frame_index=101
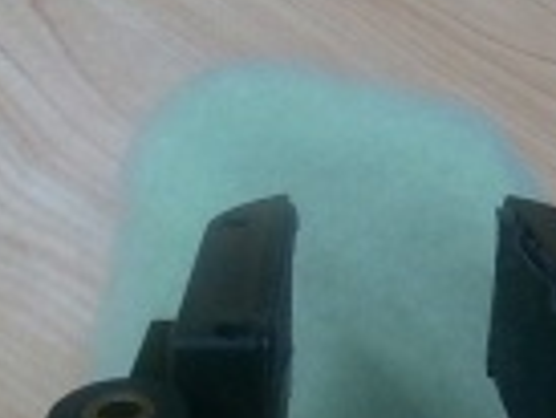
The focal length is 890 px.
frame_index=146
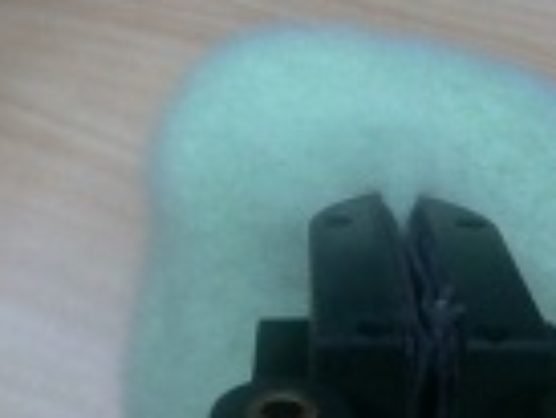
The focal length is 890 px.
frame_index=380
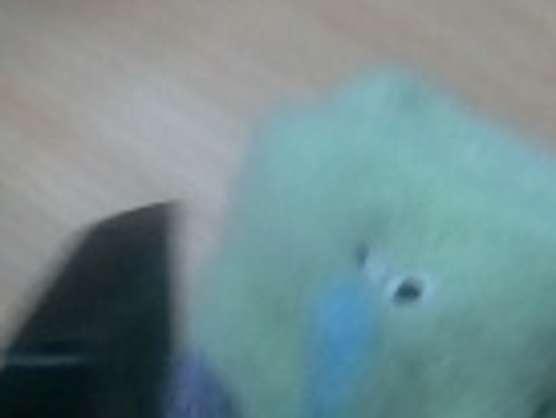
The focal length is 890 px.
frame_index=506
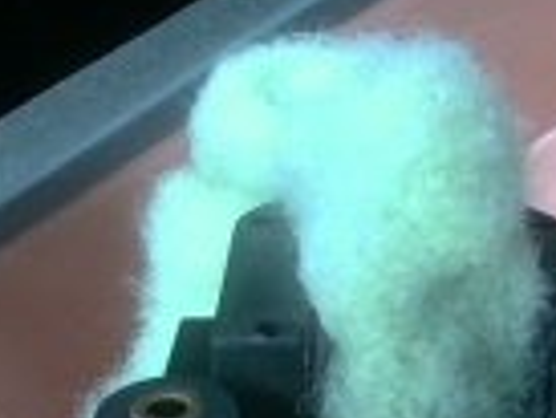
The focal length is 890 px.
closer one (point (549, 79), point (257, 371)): point (257, 371)
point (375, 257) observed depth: 79 millimeters
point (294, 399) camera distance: 76 millimeters
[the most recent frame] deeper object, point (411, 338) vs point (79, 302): point (79, 302)
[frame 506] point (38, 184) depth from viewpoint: 219 millimeters
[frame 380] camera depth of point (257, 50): 235 millimeters
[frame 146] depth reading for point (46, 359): 235 millimeters
